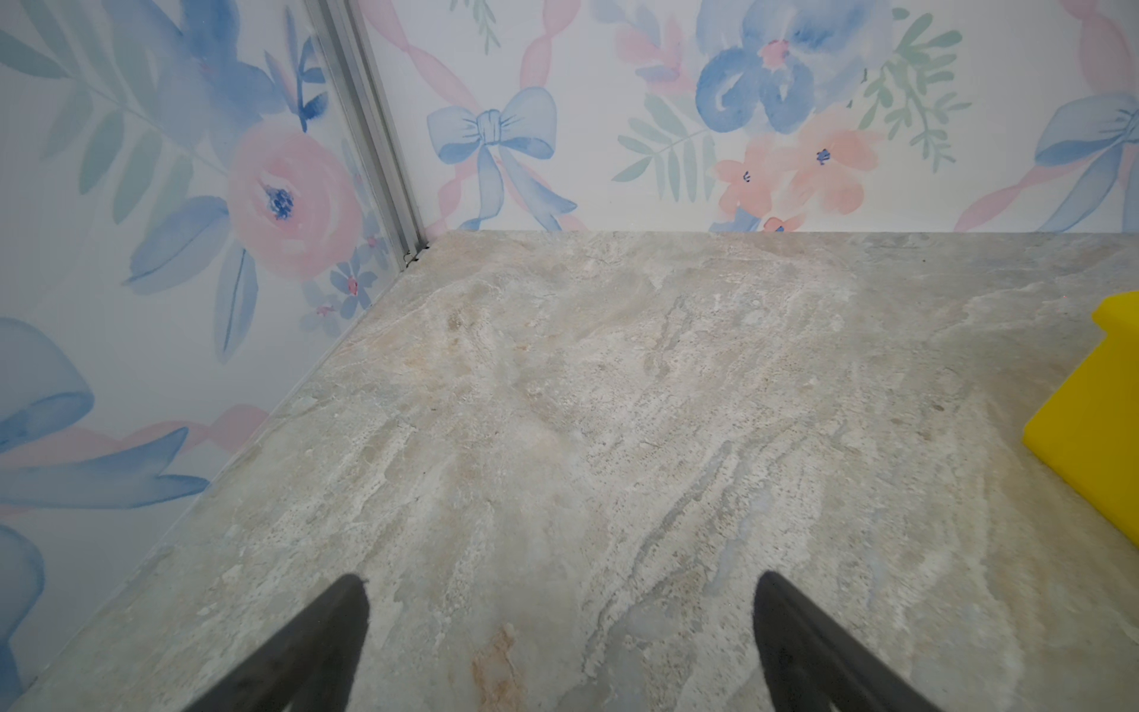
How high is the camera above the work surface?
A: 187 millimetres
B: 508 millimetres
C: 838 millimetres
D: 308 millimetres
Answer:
A
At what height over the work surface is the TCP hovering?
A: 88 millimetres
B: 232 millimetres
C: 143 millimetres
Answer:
A
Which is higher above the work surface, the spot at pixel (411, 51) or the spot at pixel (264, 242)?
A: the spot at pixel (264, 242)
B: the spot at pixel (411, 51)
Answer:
B
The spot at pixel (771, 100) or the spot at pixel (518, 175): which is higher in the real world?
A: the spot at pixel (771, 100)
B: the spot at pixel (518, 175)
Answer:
A
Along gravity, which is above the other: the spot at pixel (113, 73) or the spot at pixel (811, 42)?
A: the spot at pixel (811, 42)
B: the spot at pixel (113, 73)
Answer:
B
